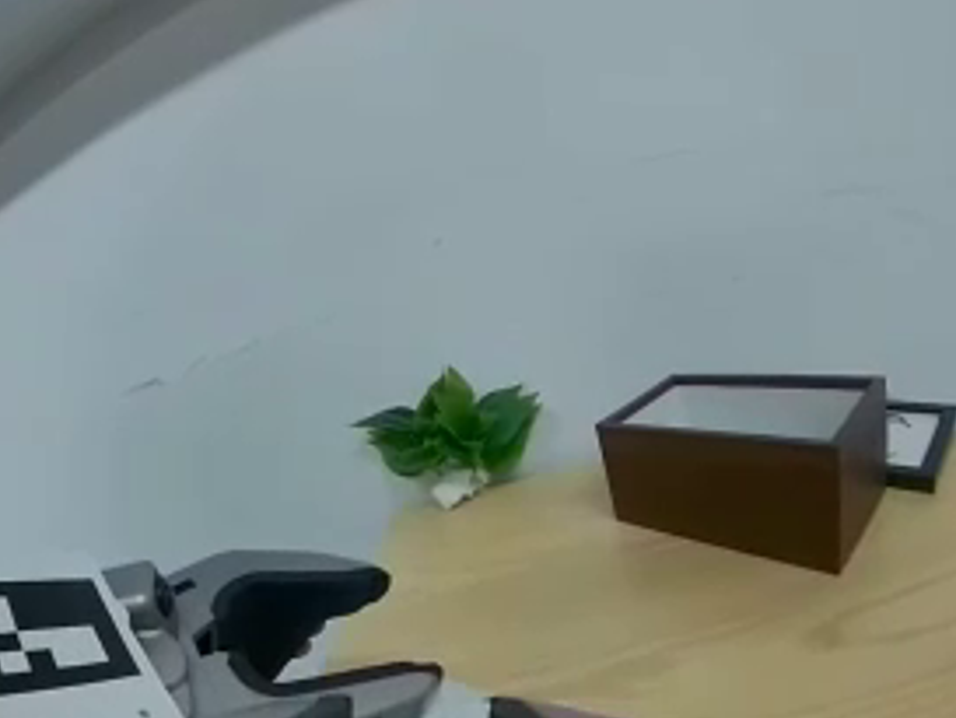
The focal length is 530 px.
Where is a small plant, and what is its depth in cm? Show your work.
Location: (460, 436)
Edges: (393, 471), (529, 392)
Apparent size = √((529 - 393)² + (471 - 392)²) = 157 px
Physical size ≈ 18.9 cm
Depth = focal length · physical size / apparent size = 530 · 18.9 / 157 = 63.8 cm
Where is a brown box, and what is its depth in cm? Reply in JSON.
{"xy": [772, 467], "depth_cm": 32.2}
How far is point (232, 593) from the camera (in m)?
0.238
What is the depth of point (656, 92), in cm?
48.2
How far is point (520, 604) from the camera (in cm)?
41.3
